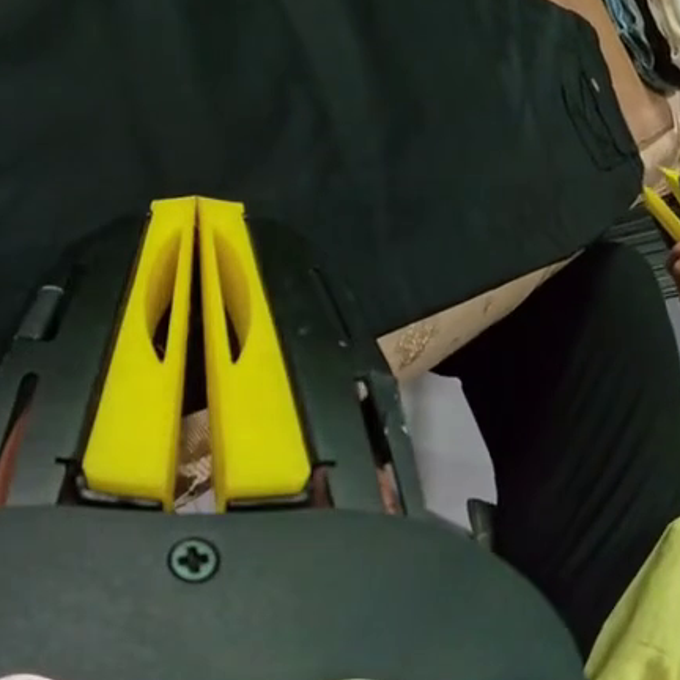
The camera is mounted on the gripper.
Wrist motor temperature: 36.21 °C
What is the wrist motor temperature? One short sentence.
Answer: The wrist motor temperature is 36.21 °C.
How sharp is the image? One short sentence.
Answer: The image is slightly soft, with little fine detail.
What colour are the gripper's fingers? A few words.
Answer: Bright yellow
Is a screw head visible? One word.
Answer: Yes
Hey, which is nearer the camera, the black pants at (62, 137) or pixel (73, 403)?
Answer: Pixel (73, 403)
